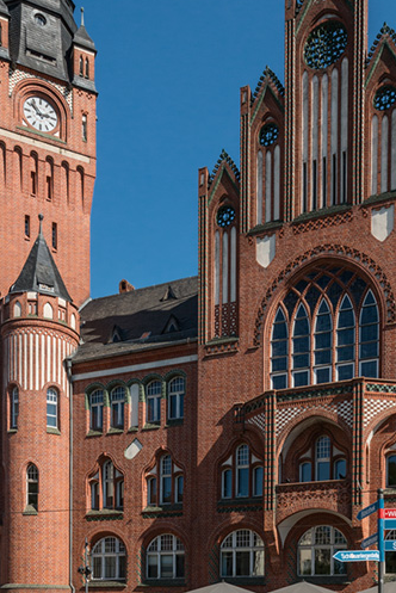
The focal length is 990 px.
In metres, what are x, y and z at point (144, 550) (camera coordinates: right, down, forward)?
(-2.41, 11.53, 44.64)

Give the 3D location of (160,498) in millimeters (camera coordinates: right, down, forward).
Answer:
(-1699, 9108, 44505)

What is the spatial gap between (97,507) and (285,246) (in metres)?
16.0

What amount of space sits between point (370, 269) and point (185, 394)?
1112 cm

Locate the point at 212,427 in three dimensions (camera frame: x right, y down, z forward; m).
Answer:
(0.63, 5.55, 41.66)

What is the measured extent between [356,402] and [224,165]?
13502mm

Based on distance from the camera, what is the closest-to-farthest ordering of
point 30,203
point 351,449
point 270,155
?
1. point 351,449
2. point 270,155
3. point 30,203

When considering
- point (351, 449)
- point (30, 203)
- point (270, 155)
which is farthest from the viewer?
point (30, 203)

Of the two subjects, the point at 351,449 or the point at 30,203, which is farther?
the point at 30,203

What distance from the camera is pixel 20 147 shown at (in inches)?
2211

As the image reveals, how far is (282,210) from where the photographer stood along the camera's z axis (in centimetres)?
4139

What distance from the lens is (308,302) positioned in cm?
3996

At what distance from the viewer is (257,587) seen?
39141mm

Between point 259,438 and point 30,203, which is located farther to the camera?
point 30,203

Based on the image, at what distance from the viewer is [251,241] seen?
4216 cm

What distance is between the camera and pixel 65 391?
48.6 m

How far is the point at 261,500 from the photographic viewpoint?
3944 cm

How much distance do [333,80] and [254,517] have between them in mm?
18141

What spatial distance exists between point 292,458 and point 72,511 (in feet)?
44.6

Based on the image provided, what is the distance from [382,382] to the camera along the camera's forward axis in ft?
118

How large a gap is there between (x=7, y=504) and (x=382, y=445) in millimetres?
19760

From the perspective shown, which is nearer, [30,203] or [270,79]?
[270,79]

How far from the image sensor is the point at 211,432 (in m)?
41.6
